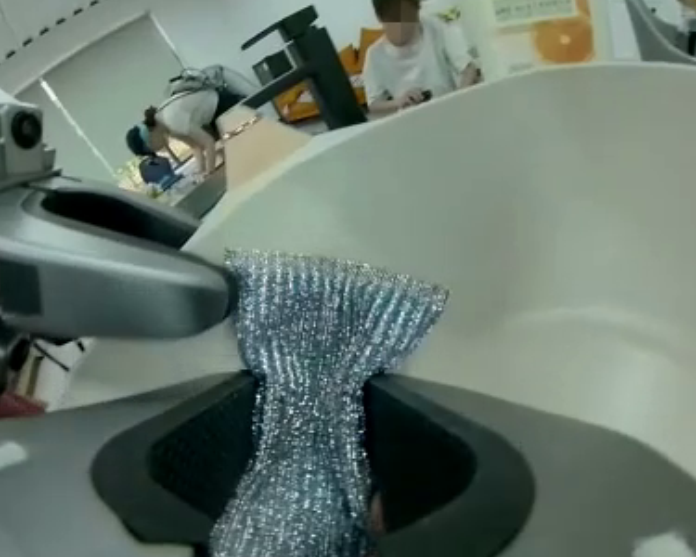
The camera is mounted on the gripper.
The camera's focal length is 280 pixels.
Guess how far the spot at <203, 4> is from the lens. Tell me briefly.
About 2.32 m from the camera.
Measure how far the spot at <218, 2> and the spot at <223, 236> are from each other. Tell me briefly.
Just about 4.67 m.
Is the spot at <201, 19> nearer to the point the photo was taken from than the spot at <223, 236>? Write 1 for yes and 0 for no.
0
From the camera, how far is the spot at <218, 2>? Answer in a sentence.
It's roughly 2.42 m from the lens.
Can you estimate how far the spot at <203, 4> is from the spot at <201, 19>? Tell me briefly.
roughly 0.23 m
